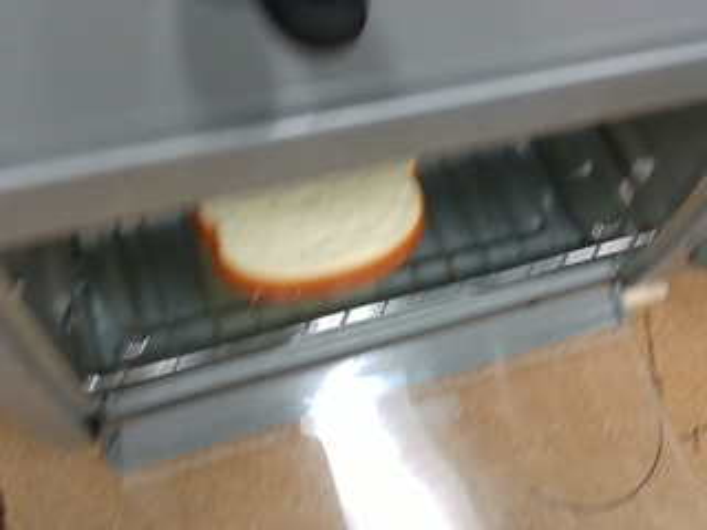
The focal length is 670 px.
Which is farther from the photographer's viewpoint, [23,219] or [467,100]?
[467,100]

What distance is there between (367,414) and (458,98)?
0.244 meters

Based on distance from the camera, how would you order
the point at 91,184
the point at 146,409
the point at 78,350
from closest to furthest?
the point at 91,184 → the point at 78,350 → the point at 146,409

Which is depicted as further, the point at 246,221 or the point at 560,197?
the point at 560,197

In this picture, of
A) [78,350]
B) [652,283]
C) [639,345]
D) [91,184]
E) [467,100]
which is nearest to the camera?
[91,184]

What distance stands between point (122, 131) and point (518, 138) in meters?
0.126

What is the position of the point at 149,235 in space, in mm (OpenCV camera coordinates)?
(-110, -15, 344)

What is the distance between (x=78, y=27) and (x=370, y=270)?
140 mm

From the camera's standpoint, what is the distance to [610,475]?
41.2 cm

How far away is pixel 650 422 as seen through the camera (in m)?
0.429

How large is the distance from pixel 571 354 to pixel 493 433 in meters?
0.077

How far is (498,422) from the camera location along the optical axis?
415mm

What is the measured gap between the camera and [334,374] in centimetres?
34.4

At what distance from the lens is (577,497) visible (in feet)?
1.324

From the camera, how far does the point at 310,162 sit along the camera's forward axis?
0.205m

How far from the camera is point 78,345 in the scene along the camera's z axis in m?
0.271

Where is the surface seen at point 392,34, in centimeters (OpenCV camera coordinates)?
(0.8, -7.1, 21.0)

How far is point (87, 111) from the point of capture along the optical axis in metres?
0.185

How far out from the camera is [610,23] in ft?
0.739

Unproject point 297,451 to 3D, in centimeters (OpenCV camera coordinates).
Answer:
(-3.9, 10.9, 39.2)

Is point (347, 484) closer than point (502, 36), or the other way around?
point (502, 36)

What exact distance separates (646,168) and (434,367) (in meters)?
0.145

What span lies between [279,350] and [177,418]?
0.188 feet
